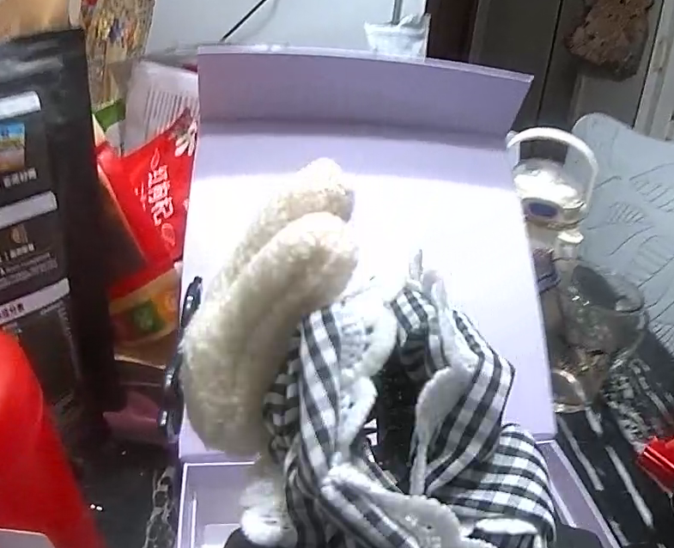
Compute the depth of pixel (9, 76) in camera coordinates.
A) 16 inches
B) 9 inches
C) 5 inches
B) 9 inches

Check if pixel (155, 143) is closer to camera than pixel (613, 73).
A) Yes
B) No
A) Yes

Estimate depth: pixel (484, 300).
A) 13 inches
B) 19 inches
A) 13 inches

